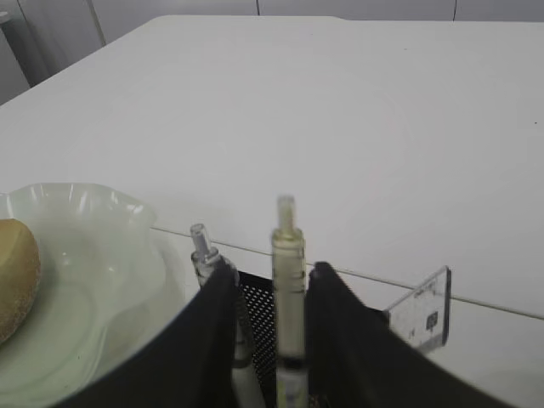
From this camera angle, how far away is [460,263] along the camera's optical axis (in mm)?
314

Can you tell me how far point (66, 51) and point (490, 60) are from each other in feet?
4.165

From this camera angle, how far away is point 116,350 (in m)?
0.285

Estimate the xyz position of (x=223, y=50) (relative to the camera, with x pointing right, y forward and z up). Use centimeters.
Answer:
(-8.9, 74.3, 24.4)

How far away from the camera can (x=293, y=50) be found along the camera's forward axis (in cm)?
70.1

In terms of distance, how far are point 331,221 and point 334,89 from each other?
0.262 metres

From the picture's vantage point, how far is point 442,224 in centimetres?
34.8

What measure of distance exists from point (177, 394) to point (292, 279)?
0.055 meters

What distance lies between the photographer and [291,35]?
2.508 feet

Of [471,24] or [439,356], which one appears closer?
[439,356]

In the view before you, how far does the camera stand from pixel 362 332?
80mm

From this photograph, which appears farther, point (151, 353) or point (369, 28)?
point (369, 28)

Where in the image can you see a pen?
(288, 288)

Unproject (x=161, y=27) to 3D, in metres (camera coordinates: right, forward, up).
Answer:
(-0.242, 0.907, 0.347)

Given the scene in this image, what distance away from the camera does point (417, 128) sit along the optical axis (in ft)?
1.532

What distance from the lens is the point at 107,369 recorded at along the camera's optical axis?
0.276 metres

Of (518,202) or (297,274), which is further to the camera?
(518,202)

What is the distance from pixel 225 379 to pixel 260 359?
142 mm
